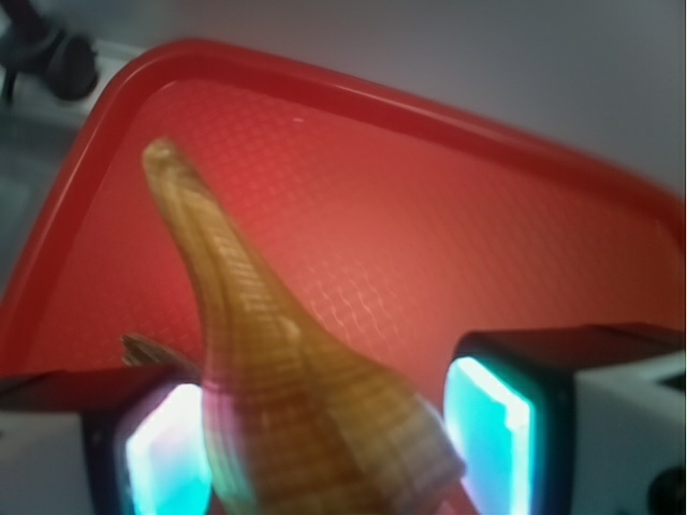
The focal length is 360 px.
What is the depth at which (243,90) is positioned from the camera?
0.677 ft

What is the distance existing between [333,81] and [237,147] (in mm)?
66

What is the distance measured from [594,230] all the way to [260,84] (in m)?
0.213

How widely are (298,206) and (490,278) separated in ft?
0.362

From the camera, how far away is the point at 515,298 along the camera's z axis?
0.187 meters

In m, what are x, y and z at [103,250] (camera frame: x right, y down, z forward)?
(-0.118, -0.006, 0.183)

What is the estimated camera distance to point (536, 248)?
0.635 feet

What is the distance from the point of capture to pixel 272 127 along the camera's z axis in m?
0.202

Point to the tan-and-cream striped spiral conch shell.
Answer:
(291,387)

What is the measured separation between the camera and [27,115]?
219mm

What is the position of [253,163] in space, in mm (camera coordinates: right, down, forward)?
(-40, -55, 196)

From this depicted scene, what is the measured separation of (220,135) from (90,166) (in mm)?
75

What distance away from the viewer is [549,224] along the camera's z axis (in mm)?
196

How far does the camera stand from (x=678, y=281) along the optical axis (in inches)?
7.63

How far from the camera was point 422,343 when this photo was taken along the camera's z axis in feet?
0.590
